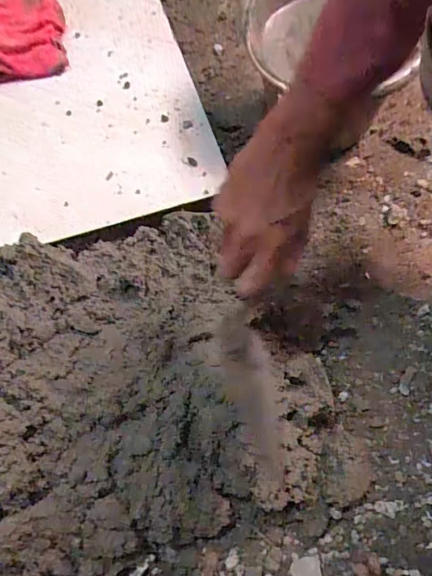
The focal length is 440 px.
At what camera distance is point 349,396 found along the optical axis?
0.519 m

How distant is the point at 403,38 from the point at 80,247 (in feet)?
1.443

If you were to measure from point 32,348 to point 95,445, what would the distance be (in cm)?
15.4

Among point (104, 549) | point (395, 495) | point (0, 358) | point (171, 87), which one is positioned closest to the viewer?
point (104, 549)

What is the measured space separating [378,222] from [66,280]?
17.44 inches

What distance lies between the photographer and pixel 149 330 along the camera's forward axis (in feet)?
1.828

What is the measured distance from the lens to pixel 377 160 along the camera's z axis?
72.1cm

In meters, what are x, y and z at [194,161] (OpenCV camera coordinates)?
(-0.027, -0.171, 0.671)

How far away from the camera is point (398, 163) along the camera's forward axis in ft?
2.359

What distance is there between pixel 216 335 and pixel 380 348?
0.213 m

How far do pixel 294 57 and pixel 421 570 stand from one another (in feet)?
2.178

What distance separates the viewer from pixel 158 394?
49.7 centimetres

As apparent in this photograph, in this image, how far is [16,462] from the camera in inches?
18.83

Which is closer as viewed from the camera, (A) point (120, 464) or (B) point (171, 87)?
(A) point (120, 464)

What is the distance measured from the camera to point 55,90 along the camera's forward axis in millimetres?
767

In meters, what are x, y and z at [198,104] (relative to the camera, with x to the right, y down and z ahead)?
(-0.022, -0.275, 0.750)

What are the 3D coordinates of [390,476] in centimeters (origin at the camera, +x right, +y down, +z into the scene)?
(20.7, 22.3, 47.7)

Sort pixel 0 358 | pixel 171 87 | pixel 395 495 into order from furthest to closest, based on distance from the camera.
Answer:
pixel 171 87 → pixel 0 358 → pixel 395 495

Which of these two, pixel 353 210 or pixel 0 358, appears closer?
pixel 0 358

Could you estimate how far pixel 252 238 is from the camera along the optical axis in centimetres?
40.2

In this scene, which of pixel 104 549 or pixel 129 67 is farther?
pixel 129 67

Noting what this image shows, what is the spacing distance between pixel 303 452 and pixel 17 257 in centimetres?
44.6

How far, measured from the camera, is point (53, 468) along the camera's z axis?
0.491 metres
